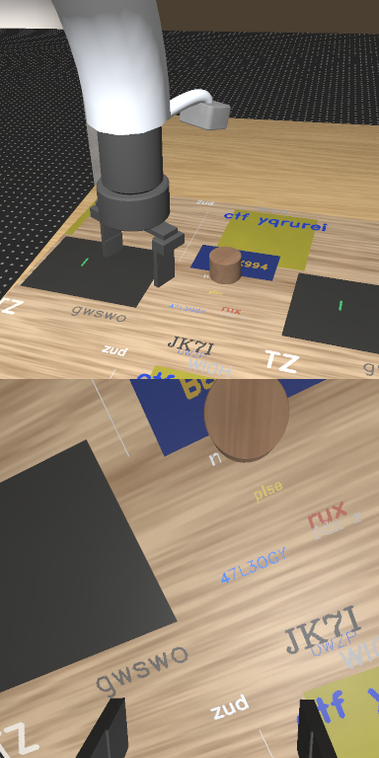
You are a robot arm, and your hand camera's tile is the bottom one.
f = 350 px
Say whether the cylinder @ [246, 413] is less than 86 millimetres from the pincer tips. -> no
